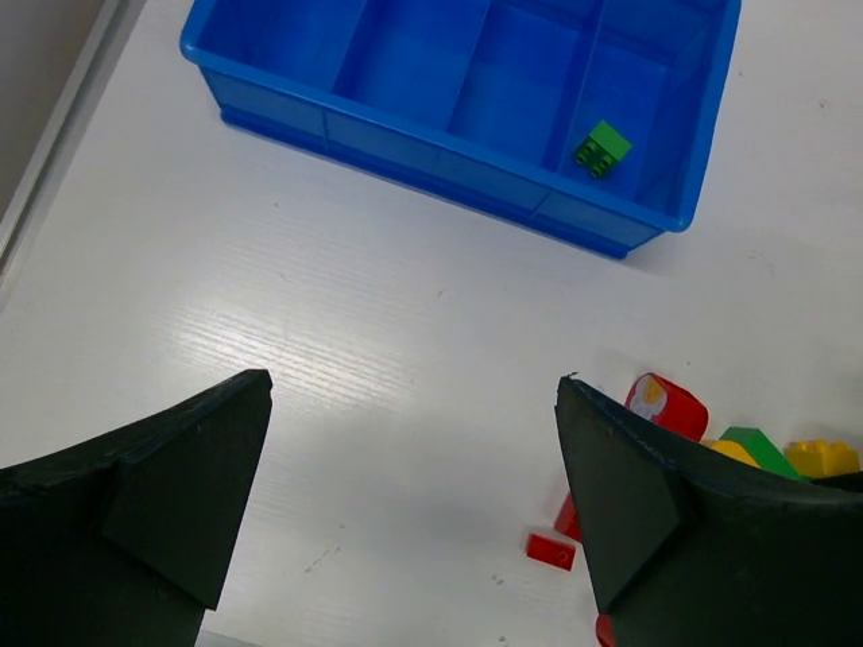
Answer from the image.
Query: When adding a border on one side to centre the red brick located at (x=661, y=406), which side is left without a border, right or left?
Result: left
Query: To measure how far the red brick located at (x=661, y=406) is from the gripper, holding the tape's zero end at the red brick located at (x=661, y=406), which way would the tape run as seen from the camera, left or right?
Result: left
